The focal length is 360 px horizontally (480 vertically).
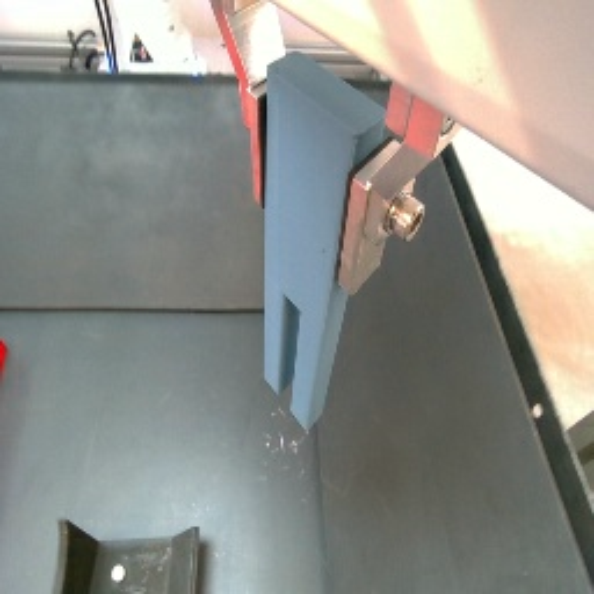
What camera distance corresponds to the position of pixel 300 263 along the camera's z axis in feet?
0.496

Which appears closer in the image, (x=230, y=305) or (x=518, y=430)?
(x=518, y=430)

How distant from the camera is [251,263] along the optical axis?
1.525 ft

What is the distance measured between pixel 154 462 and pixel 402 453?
256mm

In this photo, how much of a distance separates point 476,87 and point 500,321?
30.1 cm

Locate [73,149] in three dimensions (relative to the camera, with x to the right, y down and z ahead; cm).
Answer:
(-26.3, -13.6, 43.6)

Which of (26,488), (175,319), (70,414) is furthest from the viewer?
(175,319)

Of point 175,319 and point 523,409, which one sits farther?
point 175,319

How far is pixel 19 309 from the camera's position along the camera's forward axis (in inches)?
18.46

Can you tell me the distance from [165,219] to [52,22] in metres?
0.651

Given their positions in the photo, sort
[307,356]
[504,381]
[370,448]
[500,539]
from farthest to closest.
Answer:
[370,448] → [504,381] → [500,539] → [307,356]

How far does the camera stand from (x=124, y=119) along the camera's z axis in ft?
1.420

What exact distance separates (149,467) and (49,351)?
180 mm

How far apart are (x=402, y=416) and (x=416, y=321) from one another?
0.237 feet

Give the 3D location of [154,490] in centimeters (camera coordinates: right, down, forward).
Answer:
(-14.1, 14.9, 37.5)

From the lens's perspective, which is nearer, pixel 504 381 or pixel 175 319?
pixel 504 381

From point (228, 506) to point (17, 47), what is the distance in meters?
0.891

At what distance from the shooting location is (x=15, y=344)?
446mm

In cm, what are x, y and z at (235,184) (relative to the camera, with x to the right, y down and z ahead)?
(-6.7, -10.7, 44.8)

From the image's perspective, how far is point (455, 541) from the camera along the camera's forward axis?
27.3 centimetres

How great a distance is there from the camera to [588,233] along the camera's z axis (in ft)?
1.894

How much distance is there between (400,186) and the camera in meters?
0.105

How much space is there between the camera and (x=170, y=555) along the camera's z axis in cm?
34.2
